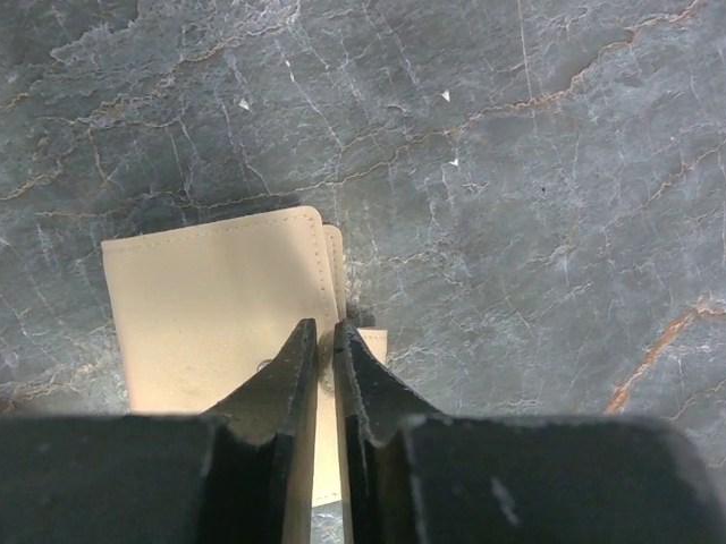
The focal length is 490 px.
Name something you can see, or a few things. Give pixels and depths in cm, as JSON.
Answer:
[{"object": "table", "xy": [590, 170], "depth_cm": 19.8}]

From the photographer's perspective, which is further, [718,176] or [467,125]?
[718,176]

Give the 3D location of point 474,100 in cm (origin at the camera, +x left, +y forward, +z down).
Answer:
(-4.1, 18.2, -6.3)

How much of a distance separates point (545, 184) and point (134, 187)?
0.151 m

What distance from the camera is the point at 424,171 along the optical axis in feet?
0.599

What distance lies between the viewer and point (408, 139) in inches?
7.05

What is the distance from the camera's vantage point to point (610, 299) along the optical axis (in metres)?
0.210

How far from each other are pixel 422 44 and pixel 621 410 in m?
0.176

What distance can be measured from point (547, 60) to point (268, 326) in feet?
0.462

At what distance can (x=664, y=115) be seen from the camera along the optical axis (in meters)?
0.200

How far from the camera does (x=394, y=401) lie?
86mm

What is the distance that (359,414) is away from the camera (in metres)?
0.078

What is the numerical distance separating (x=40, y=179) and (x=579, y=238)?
0.199 metres

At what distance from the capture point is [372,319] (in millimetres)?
188

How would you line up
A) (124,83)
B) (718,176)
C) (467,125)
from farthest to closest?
(718,176), (467,125), (124,83)

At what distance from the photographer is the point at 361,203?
7.07 inches

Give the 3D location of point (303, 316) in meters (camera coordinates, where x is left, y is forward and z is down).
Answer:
(0.020, 0.160, 0.015)

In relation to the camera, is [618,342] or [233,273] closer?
[233,273]
